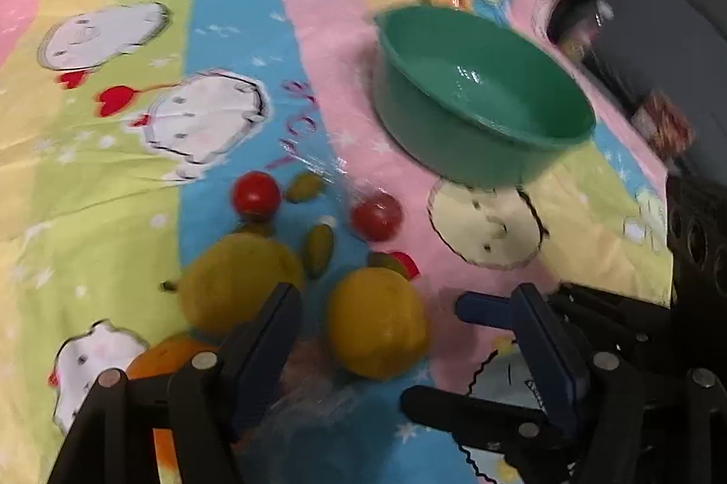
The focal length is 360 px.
**If something struck the green bowl seen at (480,123) on its left as seen in the photo, would the green bowl seen at (480,123) move toward the middle or the edge of the frame?**
The edge

**Someone mistakenly called the smaller of these two the bigger one. Which did they call bigger, the yellow citrus fruit seen at (376,321) or the green bowl seen at (480,123)?**
The yellow citrus fruit

